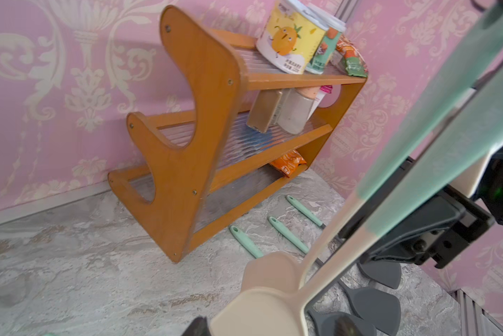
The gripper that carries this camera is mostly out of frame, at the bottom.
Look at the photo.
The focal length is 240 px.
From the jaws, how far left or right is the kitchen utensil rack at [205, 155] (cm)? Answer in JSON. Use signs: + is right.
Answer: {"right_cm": -7.2}
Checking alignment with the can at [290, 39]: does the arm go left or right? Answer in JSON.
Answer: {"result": "right"}
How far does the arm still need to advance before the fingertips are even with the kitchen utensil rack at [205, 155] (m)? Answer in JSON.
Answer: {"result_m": 0.183}
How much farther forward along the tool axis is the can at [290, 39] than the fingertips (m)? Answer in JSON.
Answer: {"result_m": 0.273}
